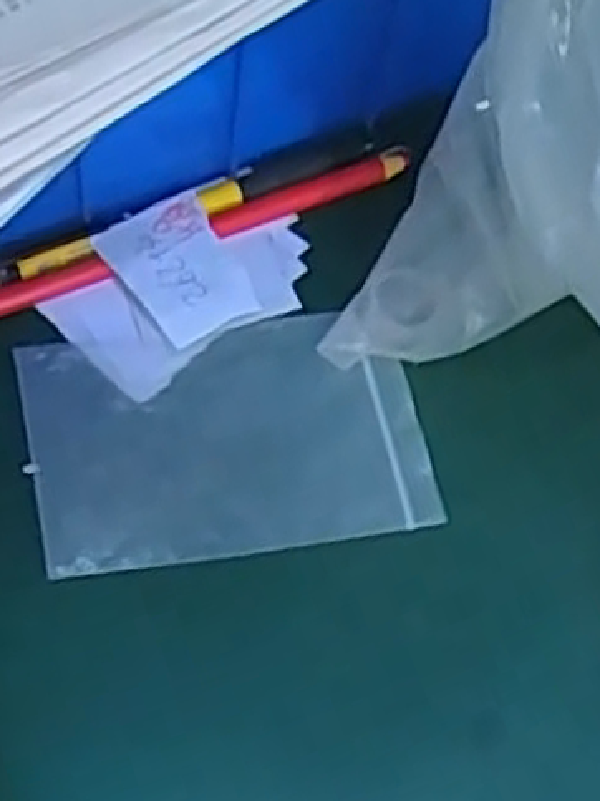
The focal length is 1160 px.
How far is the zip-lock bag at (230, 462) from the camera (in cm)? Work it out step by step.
Opposite edges: (24, 467), (419, 421)
Actual size ≈ 12.6 cm
Size in the image = √((419 - 24)² + (467 - 421)²) = 398 px
Depth = focal length × actual size / size in the image = 1160 × 12.6 / 398 = 36.7 cm
